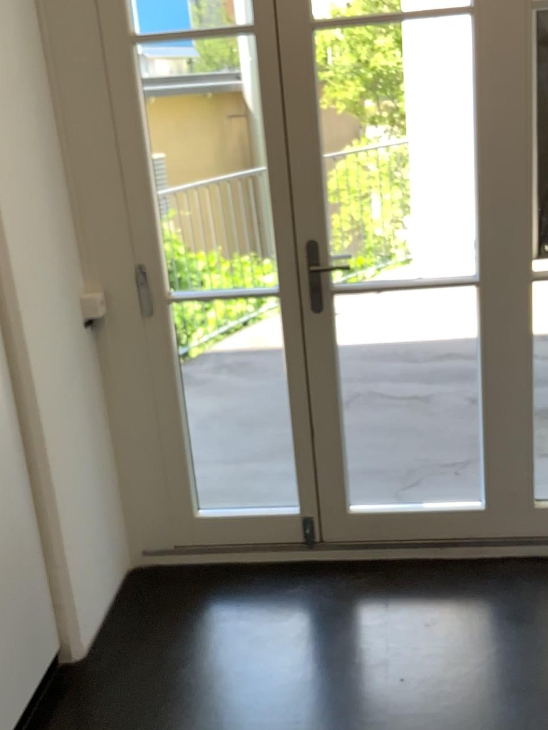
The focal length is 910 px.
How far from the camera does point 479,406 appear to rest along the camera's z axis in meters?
2.92

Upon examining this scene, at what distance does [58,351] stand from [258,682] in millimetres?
1093

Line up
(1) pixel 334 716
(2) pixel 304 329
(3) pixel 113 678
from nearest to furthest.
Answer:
1. (1) pixel 334 716
2. (3) pixel 113 678
3. (2) pixel 304 329

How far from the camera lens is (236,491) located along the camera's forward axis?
3177mm

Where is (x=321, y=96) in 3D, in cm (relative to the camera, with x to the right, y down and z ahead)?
(14, -80, 271)

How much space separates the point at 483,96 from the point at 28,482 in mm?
1686

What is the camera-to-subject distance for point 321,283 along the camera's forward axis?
287 cm

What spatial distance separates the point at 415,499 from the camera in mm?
3336

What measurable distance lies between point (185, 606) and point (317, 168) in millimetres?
1446

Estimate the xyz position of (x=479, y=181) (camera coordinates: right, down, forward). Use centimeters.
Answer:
(61, -55, 270)

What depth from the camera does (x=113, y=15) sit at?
272cm

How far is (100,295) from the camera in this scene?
2.95m

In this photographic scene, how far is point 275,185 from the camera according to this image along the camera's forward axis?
279cm

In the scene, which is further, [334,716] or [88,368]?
[88,368]

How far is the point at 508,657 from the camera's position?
8.27 ft

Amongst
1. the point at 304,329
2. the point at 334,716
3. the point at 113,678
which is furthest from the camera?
the point at 304,329

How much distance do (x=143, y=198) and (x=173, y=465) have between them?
898 mm

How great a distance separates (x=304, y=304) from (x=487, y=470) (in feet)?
2.64

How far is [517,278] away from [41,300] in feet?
4.64

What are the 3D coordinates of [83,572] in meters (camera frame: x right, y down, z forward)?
(-0.57, 0.62, 2.76)

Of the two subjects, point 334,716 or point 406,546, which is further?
point 406,546

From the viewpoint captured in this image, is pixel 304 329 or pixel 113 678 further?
pixel 304 329

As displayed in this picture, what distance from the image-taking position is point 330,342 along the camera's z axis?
2928 mm
